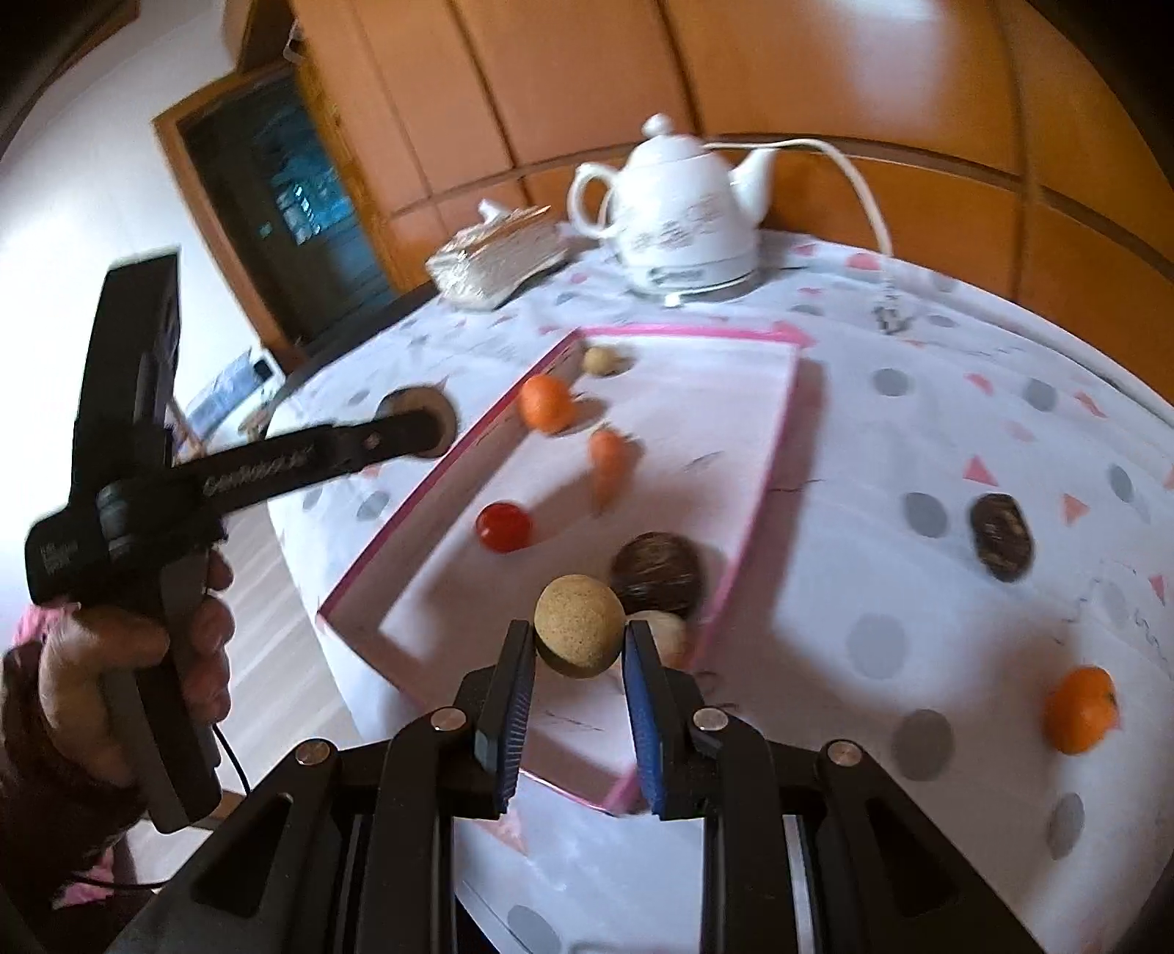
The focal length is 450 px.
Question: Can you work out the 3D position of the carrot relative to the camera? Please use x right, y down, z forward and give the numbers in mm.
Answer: (16, -38, 257)

